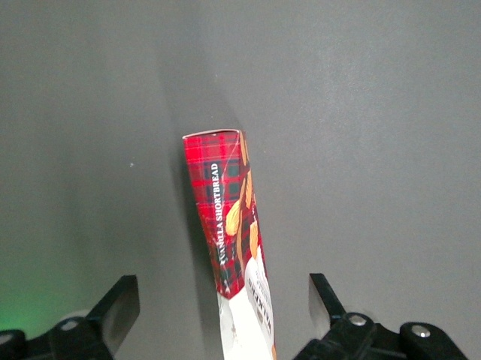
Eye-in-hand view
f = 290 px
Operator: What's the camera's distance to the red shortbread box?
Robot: Seen from the camera, the red shortbread box lies at a depth of 0.21 m.
